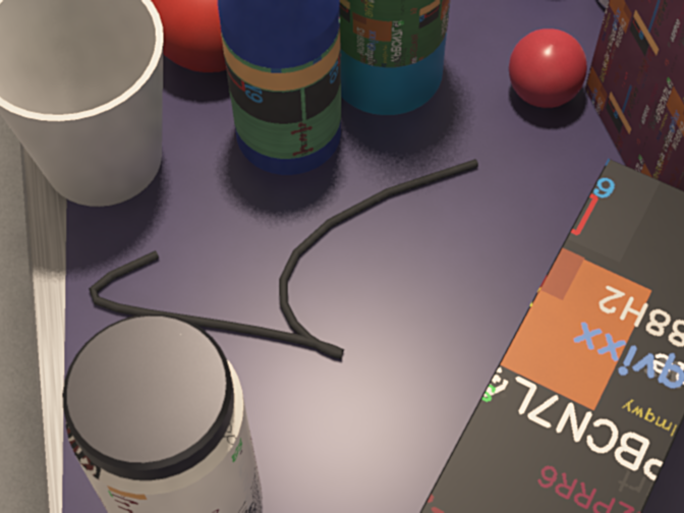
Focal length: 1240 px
(1) What's the distance to pixel <48, 475> from the camera position?
Solution: 54.8 cm
(2) Quick one: depth of the ball near <548, 67>?
Solution: 61.0 cm
(3) Between the cup near <73, 78> and the jar near <161, 420>, what's the distance?
Solution: 25.5 cm
(4) Which of these two is further from the camera: the jar near <161, 420>, the cup near <73, 78>?
Solution: The cup
(5) How far do you reckon the ball near <548, 67> is from pixel <457, 72>?
Solution: 6.0 cm
(6) Report the depth value at pixel <403, 305>.
Solution: 58.7 cm
(7) distance from camera to pixel <498, 147>?
Solution: 63.0 cm
